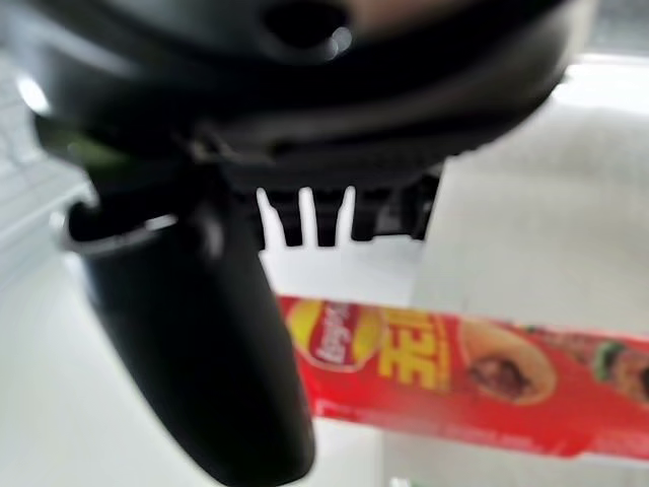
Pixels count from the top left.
The spot at pixel (x=373, y=419) is how far from the camera? Use a full sentence.
From the look of it, the spot at pixel (x=373, y=419) is 145mm from the camera.

distance from camera to the spot at pixel (x=190, y=65)? Use a full sentence.
From the viewpoint of this photo, the spot at pixel (x=190, y=65) is 46mm away.

From the spot at pixel (x=233, y=286), how far is the spot at pixel (x=373, y=419)? Use a full sentence.
The 3D distance between the spot at pixel (x=233, y=286) and the spot at pixel (x=373, y=419) comes to 116mm.

Find the distance between the spot at pixel (x=354, y=401) and the camera. Use a full sentence.
Along the camera's viewing axis, the spot at pixel (x=354, y=401) is 145mm out.

Work out whether the spot at pixel (x=233, y=286) or the spot at pixel (x=526, y=343) is the more distant one. Use a full sentence.
Checking the spot at pixel (x=233, y=286) against the spot at pixel (x=526, y=343), the farther from the camera turns out to be the spot at pixel (x=526, y=343).

Tell me how far it is between the spot at pixel (x=190, y=65) and the spot at pixel (x=354, y=401). Use a full sentence.
The actual distance between the spot at pixel (x=190, y=65) and the spot at pixel (x=354, y=401) is close to 144mm.

The spot at pixel (x=554, y=387): less than 200mm from camera? (yes/no)
Yes.

I want to know how far the spot at pixel (x=485, y=378) is from the camera. Use a full sentence.
The camera is separated from the spot at pixel (x=485, y=378) by 138mm.

